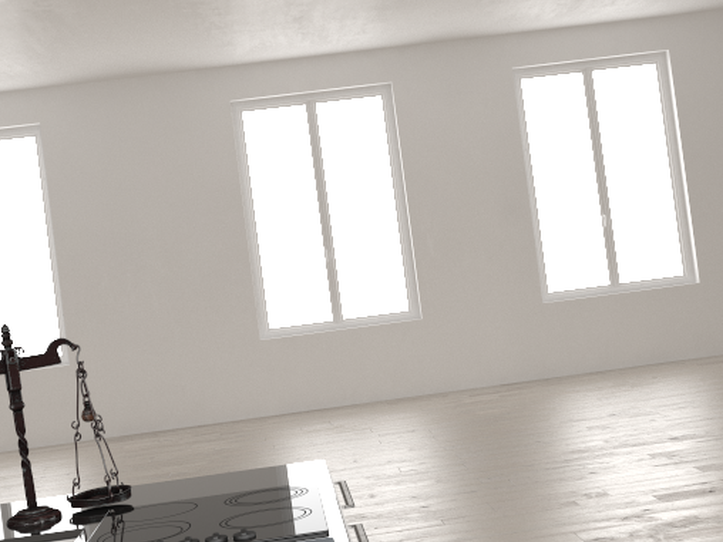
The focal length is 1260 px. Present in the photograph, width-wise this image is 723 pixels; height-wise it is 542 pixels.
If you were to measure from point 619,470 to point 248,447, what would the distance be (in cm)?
430

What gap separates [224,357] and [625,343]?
4418 mm

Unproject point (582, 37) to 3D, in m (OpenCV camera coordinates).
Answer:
(2.46, -2.59, 13.94)

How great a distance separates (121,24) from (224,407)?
4533mm

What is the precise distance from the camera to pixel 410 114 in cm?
1380

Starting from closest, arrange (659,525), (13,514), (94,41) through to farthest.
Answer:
1. (13,514)
2. (659,525)
3. (94,41)

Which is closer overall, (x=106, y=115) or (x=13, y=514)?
(x=13, y=514)

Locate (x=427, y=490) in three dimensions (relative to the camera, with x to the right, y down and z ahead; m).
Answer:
(0.41, 1.36, 7.86)

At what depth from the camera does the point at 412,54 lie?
13.8 m

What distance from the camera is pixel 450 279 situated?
13.8 m

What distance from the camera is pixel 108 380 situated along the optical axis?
13.5 metres

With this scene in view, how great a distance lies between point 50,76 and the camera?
1289cm

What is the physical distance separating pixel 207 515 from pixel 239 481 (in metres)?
0.49

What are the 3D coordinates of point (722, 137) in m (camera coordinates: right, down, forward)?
(4.03, -1.50, 14.04)

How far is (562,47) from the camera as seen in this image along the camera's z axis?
45.7 feet

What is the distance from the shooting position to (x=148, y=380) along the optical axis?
44.5 ft

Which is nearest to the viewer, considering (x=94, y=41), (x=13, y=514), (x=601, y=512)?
(x=13, y=514)

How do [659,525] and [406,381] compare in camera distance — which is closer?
[659,525]

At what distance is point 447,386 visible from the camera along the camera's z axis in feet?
45.2

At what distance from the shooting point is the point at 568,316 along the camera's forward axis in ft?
45.6

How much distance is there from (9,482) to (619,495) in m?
5.90

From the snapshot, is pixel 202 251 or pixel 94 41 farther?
pixel 202 251

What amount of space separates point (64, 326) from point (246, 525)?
37.5 ft
